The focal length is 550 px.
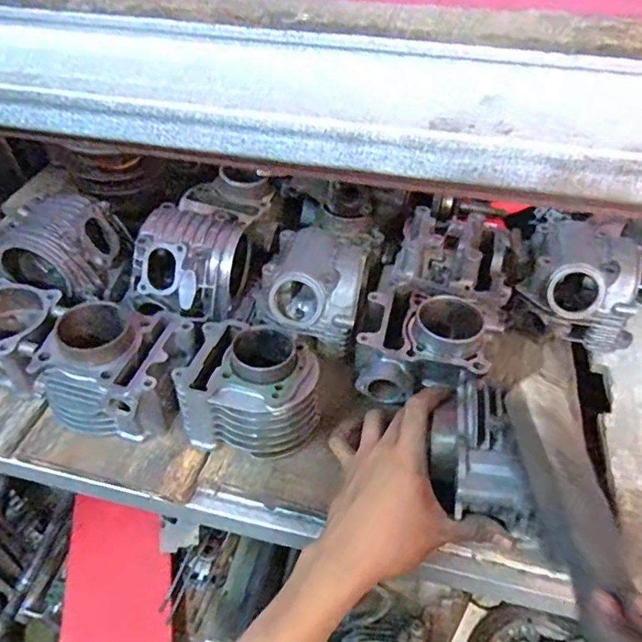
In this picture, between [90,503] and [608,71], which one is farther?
[90,503]

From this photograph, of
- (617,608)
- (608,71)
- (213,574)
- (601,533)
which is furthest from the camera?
(213,574)

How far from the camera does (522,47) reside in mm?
175

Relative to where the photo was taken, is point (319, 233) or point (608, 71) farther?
point (319, 233)

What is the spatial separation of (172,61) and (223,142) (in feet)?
0.118

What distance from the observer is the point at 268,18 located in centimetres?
19.1

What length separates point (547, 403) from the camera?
1.178ft

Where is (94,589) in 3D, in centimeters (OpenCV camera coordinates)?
(-37.0, 43.8, 89.2)

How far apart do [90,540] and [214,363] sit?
0.634 m

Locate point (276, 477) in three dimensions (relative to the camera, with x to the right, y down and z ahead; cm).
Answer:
(-3.9, 13.8, 48.5)

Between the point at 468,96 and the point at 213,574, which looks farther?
the point at 213,574

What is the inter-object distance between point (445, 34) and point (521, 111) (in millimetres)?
37

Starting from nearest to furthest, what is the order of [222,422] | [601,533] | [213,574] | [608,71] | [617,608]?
1. [608,71]
2. [617,608]
3. [601,533]
4. [222,422]
5. [213,574]

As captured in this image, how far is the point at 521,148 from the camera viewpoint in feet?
0.548

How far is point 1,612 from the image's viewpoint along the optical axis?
0.947 meters

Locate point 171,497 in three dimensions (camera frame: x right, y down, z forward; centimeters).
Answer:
(-13.0, 15.4, 47.6)

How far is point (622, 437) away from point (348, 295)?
296 mm

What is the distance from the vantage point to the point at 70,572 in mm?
919

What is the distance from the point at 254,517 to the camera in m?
0.478

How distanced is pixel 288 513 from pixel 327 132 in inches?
15.06

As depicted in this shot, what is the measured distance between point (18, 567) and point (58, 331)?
2.327 feet

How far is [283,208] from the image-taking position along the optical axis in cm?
73.4

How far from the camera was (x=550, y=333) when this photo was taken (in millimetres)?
579
